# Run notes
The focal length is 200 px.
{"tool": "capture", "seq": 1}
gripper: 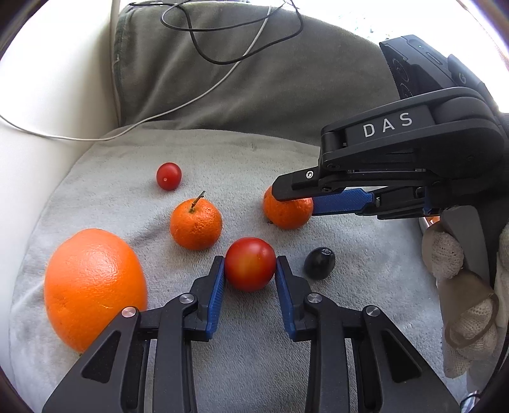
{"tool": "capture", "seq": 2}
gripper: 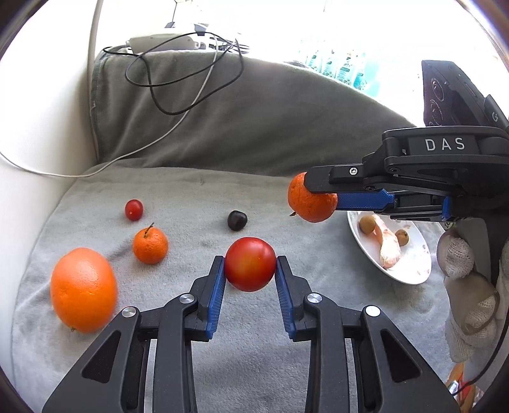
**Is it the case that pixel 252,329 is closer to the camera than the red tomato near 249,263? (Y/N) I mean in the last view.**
N

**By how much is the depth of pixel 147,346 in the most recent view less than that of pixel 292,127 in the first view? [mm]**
217 mm

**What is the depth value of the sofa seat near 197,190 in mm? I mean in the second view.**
~271 mm

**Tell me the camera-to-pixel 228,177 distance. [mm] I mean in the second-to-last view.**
~190 mm

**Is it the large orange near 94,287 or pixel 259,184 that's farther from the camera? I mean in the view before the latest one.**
pixel 259,184

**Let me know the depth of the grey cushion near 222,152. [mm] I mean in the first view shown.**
~215 mm

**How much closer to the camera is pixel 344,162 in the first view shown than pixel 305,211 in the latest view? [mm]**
66 mm

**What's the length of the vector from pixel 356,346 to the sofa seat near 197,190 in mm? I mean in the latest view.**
~258 mm

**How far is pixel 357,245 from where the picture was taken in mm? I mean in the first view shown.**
~160 mm

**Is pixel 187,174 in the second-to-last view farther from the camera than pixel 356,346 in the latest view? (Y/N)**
Y

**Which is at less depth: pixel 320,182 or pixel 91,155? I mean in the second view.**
pixel 320,182

